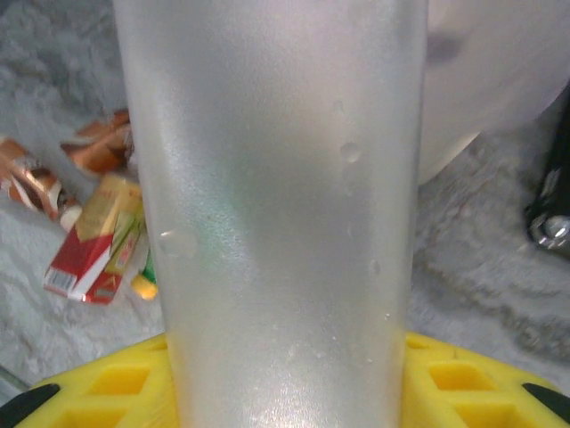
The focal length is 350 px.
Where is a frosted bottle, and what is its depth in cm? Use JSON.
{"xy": [285, 196], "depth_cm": 6.1}
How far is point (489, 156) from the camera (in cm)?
43.5
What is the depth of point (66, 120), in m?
0.503
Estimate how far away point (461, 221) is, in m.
0.413
